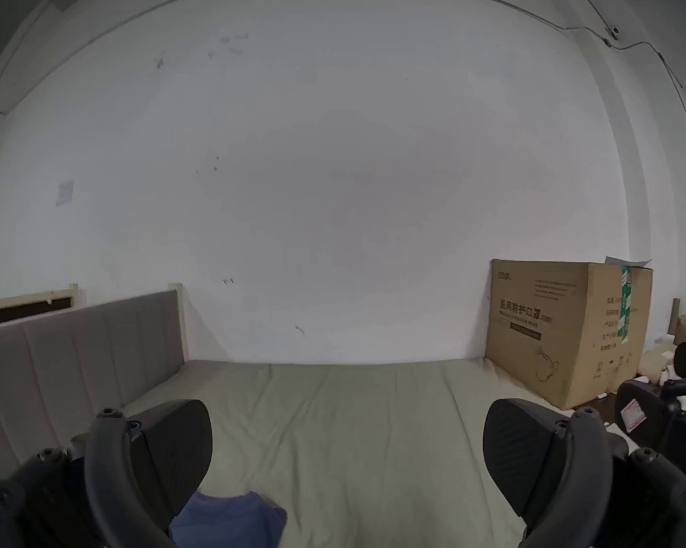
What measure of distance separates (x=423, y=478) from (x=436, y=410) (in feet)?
1.026

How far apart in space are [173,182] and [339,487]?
140.4 cm

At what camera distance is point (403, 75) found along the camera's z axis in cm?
111.1

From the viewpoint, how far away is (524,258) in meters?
1.177

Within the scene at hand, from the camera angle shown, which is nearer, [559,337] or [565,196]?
[559,337]

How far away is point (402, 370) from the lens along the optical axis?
107.9cm

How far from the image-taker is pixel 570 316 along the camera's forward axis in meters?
0.644

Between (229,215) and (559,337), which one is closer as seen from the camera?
(559,337)

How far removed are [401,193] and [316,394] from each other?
912 mm

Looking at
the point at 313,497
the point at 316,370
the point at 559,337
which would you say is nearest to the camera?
the point at 313,497

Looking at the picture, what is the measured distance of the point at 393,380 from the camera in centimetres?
97.7

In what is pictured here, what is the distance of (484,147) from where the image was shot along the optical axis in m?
1.138

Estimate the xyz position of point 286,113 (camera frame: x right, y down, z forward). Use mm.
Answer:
(-275, -776, 1110)

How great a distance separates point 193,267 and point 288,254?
1.554ft

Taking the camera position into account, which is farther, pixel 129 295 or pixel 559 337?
pixel 129 295

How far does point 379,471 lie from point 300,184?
3.608ft

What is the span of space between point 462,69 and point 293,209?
4.103ft

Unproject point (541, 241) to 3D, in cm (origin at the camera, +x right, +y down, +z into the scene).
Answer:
(108.1, -18.5, 117.2)

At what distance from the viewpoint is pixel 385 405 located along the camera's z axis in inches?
30.92

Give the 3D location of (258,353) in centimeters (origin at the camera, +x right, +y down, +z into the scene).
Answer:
(-39.4, 36.7, 115.7)

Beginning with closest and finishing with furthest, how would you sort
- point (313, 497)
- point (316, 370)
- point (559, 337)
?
point (313, 497)
point (559, 337)
point (316, 370)

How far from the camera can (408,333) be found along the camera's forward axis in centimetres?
117.9

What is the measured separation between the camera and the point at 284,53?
108.8 cm
